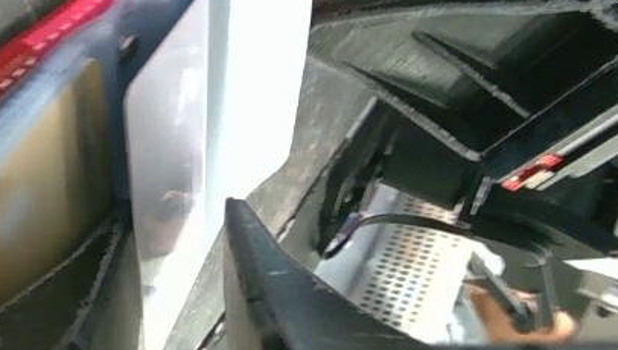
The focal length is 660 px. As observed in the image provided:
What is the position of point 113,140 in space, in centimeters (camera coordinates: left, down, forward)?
(3.5, -0.6, 11.3)

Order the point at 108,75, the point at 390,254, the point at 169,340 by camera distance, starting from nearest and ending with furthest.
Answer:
the point at 108,75 → the point at 169,340 → the point at 390,254

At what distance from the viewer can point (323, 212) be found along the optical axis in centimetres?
40.8

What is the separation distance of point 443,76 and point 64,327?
0.572 ft

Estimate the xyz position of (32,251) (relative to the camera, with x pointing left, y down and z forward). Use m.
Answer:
(0.043, 0.012, 0.098)

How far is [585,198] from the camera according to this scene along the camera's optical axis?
0.42 metres

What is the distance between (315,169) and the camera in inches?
13.67

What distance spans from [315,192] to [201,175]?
0.777 ft

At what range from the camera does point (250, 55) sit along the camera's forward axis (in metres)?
0.15

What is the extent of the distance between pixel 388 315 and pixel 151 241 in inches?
26.94

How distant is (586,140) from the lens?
227 millimetres

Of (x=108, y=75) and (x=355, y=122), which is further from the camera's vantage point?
(x=355, y=122)

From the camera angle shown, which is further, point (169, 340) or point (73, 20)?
point (169, 340)

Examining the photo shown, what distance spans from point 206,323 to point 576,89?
0.16 meters

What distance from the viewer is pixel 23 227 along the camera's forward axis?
3.64 inches

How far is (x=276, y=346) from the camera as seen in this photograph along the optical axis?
75 mm

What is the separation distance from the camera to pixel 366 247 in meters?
0.86

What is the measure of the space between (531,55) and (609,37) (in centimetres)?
2.2

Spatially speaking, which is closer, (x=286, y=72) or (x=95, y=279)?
(x=95, y=279)

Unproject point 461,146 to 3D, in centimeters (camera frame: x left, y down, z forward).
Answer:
(-5.0, -1.0, 23.6)

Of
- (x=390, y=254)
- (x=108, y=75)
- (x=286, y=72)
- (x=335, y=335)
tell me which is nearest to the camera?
(x=335, y=335)

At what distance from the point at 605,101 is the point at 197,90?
0.467 feet

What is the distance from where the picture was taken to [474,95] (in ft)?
0.77
